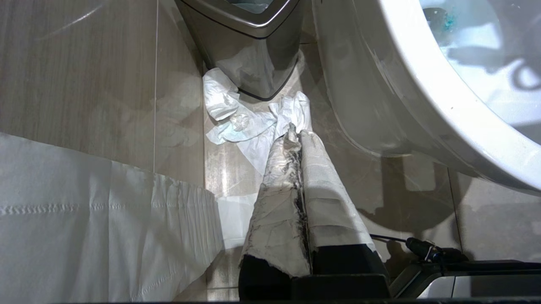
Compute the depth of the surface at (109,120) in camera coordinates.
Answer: 314 mm.
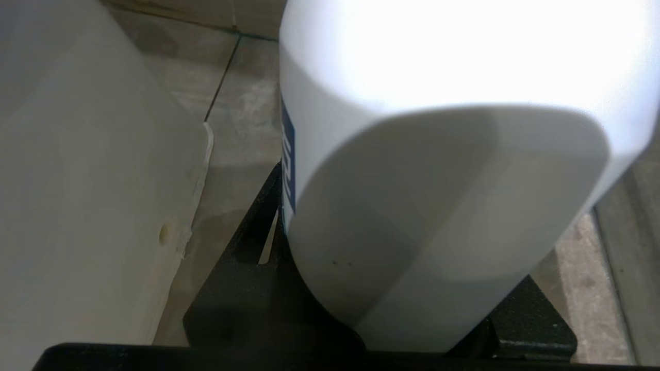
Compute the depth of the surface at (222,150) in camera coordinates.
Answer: 349 mm.
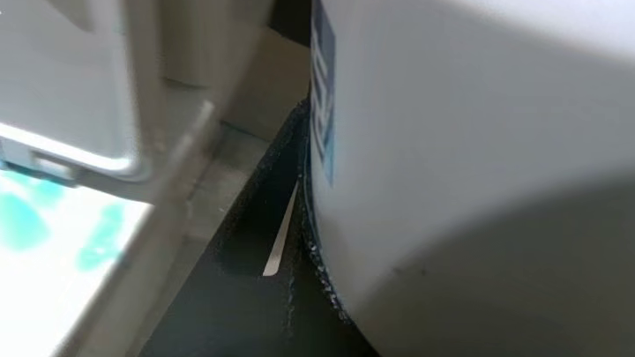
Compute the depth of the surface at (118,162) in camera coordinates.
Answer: 356 mm.
